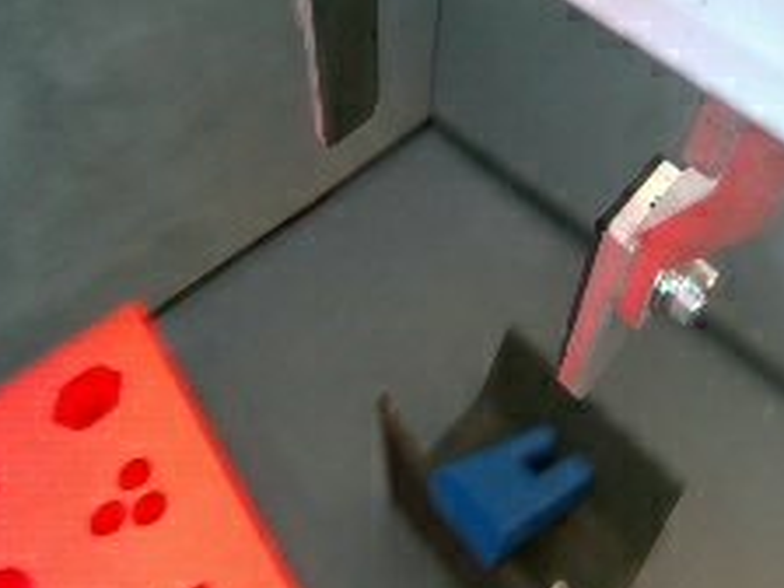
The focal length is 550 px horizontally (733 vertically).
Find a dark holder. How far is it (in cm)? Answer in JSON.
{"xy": [607, 551], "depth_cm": 29.7}
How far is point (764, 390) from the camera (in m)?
0.35
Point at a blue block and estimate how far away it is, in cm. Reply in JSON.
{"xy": [498, 498], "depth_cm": 24.7}
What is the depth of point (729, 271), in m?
0.37
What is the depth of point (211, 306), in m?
0.42
